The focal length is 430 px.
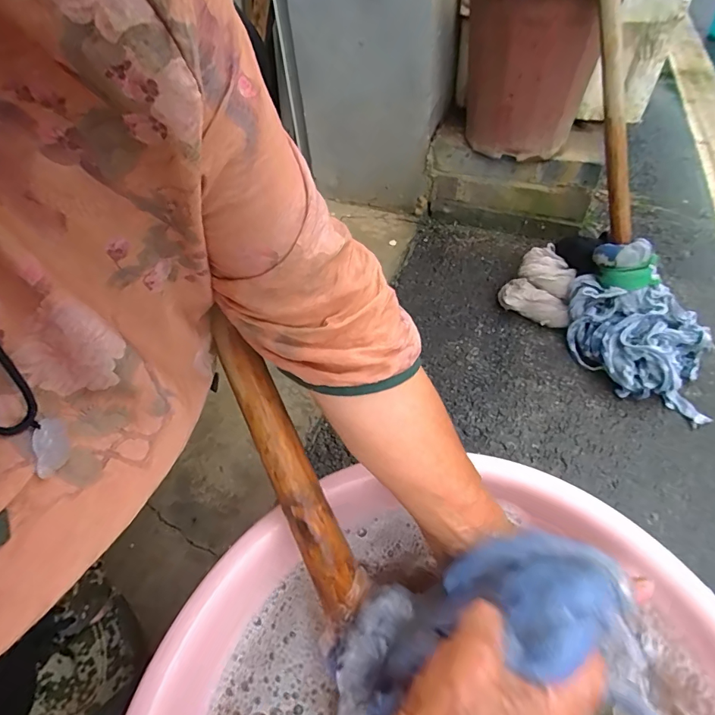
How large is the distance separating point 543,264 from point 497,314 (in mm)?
114

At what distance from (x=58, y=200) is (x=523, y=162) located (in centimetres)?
82.9

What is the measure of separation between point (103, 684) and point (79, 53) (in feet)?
1.568

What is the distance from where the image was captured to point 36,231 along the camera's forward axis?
0.179 metres

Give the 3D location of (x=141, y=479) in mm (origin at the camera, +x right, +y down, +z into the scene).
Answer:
(-116, 66, 242)

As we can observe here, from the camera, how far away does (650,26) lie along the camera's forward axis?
29.46 inches

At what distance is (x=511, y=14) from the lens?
0.611m

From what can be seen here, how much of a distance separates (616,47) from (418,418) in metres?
0.608

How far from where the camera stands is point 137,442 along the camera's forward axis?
24.5 centimetres

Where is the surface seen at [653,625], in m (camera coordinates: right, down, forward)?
(0.235, 0.212, 0.341)

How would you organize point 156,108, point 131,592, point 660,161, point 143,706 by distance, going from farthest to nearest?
1. point 660,161
2. point 131,592
3. point 143,706
4. point 156,108

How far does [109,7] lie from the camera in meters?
0.134

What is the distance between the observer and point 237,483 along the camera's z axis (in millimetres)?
559

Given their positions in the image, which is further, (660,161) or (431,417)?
(660,161)

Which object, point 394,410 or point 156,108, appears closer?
point 156,108

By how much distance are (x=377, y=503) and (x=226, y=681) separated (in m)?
0.182

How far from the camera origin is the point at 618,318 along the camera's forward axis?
652 millimetres

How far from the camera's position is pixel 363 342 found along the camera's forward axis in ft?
0.936

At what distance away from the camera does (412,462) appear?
0.299 m

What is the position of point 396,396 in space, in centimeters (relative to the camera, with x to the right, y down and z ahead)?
(2.7, 2.6, 29.3)

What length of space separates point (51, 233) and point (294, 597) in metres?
0.340

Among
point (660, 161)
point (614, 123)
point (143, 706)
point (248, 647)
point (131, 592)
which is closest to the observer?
point (143, 706)

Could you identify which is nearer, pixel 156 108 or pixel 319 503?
pixel 156 108
